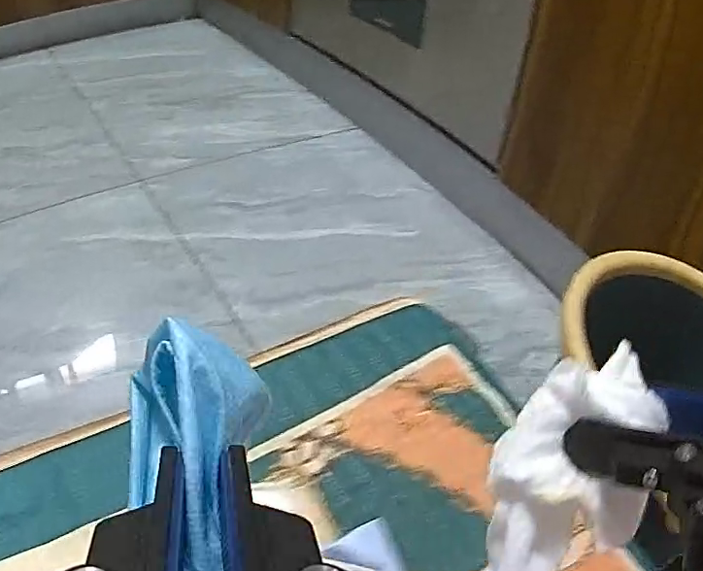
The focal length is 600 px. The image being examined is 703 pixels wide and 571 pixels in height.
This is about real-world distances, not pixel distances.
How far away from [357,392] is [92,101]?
3.312 ft

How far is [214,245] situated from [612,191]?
0.551 metres

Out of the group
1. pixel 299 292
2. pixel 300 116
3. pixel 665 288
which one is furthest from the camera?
pixel 300 116

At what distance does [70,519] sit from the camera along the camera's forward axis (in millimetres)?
285

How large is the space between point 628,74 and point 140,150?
79.5cm

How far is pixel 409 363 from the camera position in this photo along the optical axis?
40.4 centimetres

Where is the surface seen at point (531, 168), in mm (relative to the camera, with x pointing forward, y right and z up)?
(821, 263, 165)

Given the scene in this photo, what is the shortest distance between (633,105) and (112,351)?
2.288 ft

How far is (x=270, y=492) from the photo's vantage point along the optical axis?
0.325 m

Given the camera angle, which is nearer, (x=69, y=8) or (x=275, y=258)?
(x=275, y=258)

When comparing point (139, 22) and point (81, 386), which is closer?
point (81, 386)

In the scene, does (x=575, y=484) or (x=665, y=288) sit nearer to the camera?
(x=575, y=484)

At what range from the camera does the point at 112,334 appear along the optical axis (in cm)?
68.0

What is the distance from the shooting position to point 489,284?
33.95 inches

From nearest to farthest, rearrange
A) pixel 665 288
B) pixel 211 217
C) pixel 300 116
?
pixel 665 288
pixel 211 217
pixel 300 116

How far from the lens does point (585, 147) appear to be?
729mm

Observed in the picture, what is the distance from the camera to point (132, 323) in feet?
2.296

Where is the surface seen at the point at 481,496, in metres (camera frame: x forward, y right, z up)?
(0.344, 0.084, -0.125)

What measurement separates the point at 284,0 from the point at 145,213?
623mm

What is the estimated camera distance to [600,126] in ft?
2.286

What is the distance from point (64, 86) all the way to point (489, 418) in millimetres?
1179

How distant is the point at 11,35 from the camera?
1235 mm

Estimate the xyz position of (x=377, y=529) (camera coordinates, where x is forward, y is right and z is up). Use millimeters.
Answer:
(272, 16, -116)
